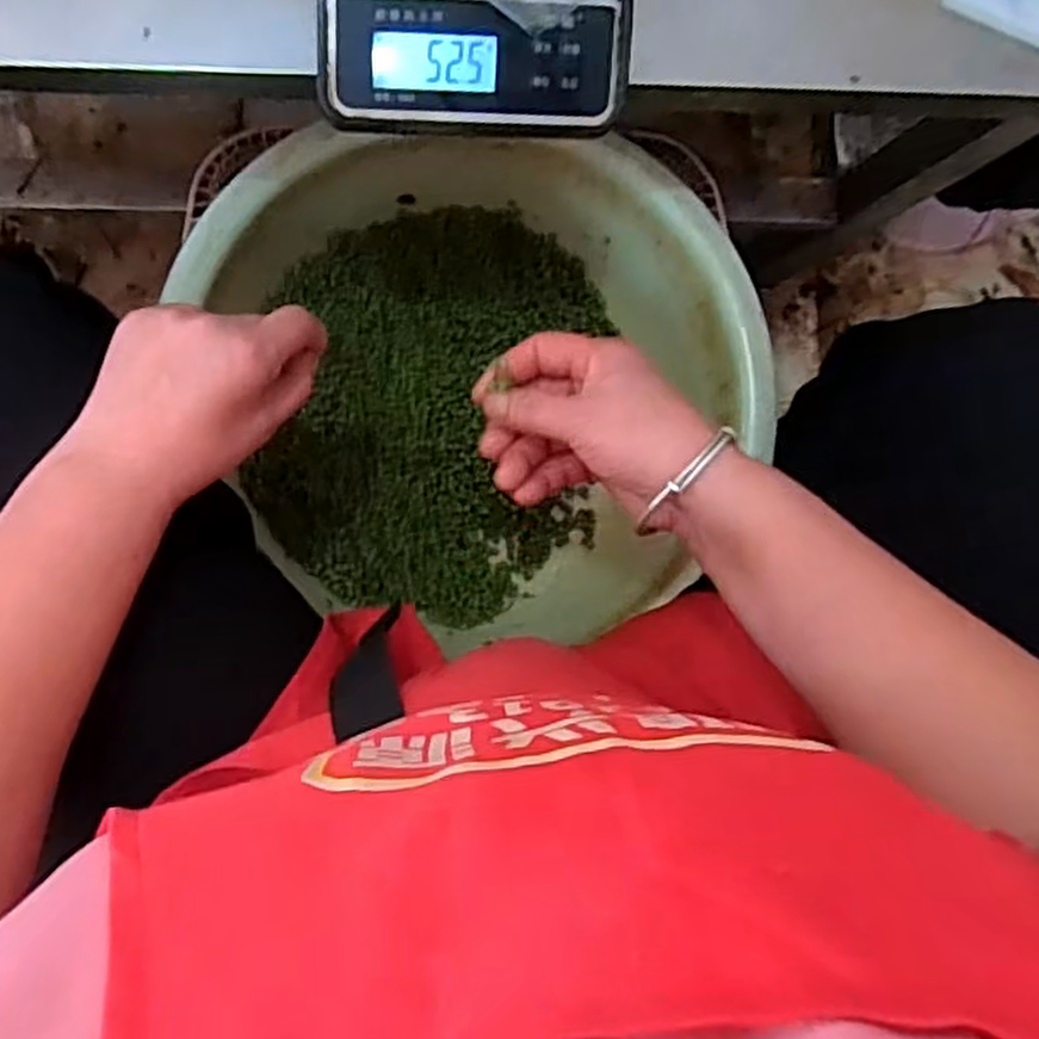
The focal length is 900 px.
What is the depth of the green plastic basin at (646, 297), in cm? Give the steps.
Edge pixels: (300, 129), (679, 591)
Physical span ≈ 40.8 cm
Span in pixels = √((679 − 300)² + (591 − 129)²) = 598 px
Distance = focal length × physical span ÷ span in pixels = 900 × 40.8 ÷ 598 = 61.4 cm
